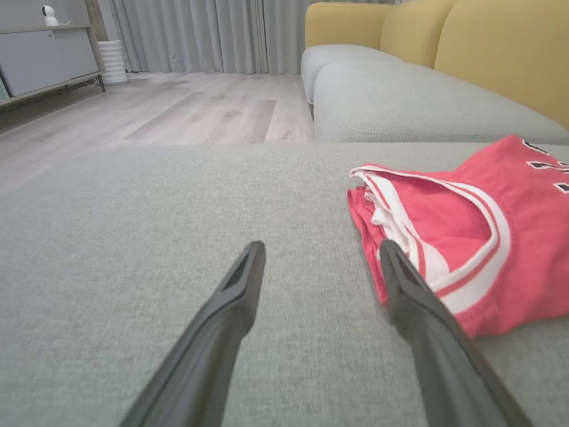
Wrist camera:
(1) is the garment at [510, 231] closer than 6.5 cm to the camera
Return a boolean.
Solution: false
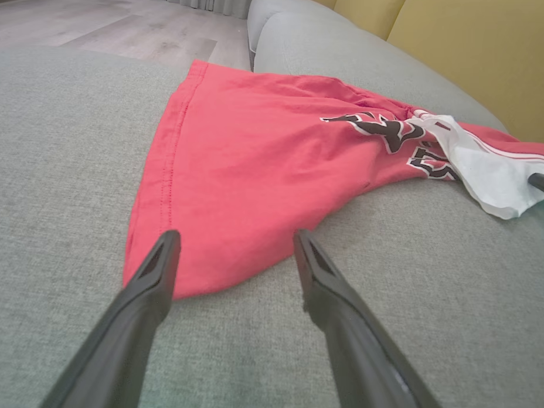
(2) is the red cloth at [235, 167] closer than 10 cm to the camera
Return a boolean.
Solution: false
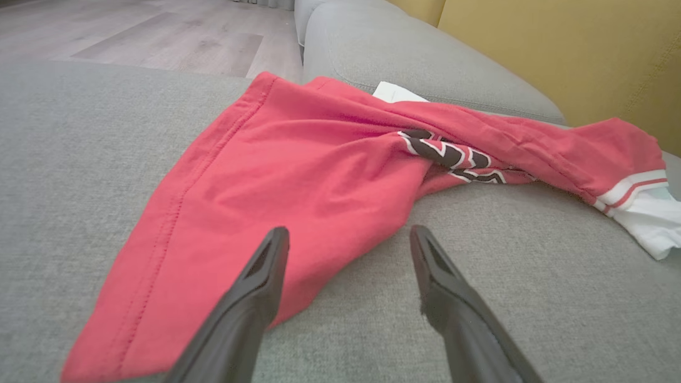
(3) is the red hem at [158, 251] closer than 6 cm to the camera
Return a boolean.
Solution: false
